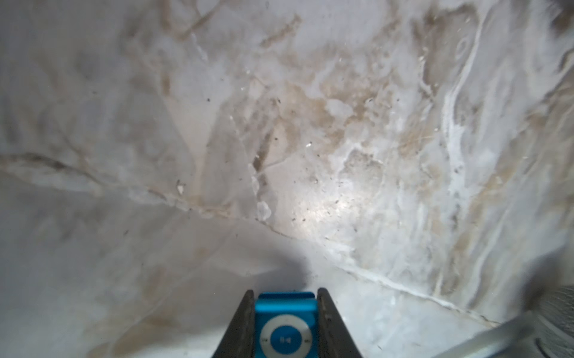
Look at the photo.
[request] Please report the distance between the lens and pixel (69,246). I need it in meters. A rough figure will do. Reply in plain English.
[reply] Pixel (69,246) has a depth from the camera of 0.08 meters.
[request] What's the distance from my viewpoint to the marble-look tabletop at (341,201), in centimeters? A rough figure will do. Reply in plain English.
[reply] From the viewpoint of this photo, the marble-look tabletop at (341,201) is 10 centimeters away.
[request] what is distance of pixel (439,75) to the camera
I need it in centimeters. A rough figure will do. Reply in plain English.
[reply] The depth of pixel (439,75) is 9 centimeters.
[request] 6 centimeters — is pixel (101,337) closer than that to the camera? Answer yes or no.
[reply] No.
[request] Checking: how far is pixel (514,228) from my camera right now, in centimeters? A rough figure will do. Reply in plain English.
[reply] From the viewpoint of this photo, pixel (514,228) is 12 centimeters away.
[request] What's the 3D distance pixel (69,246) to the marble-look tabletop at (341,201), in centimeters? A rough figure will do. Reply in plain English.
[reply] The actual distance between pixel (69,246) and the marble-look tabletop at (341,201) is close to 11 centimeters.
